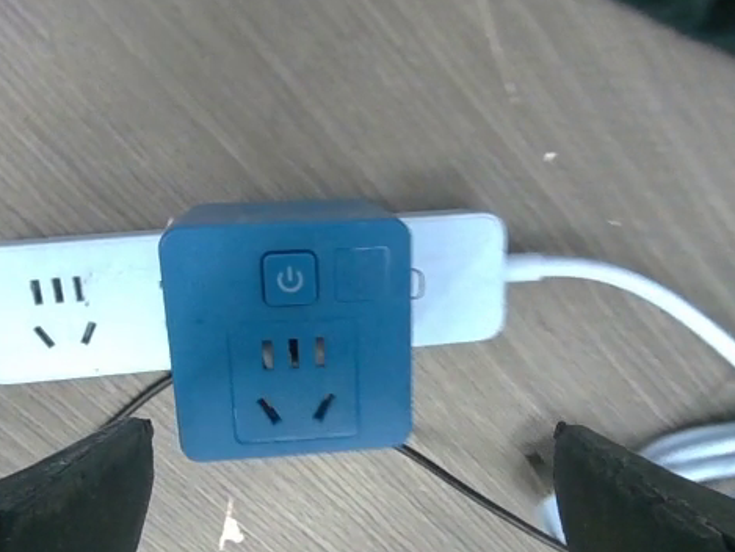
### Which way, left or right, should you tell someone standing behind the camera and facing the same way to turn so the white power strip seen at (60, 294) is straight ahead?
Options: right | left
left

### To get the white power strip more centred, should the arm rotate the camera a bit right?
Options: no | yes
no

